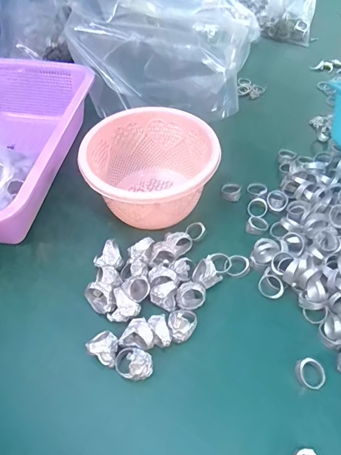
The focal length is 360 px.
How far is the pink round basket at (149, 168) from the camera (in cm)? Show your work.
Edges: (77, 161), (220, 161)
Real size: about 16.9 cm
Size in pixels = 220 - 77 = 143 px
Distance from the camera = focal length * real size / size in pixels = 360 * 16.9 / 143 = 42.5 cm
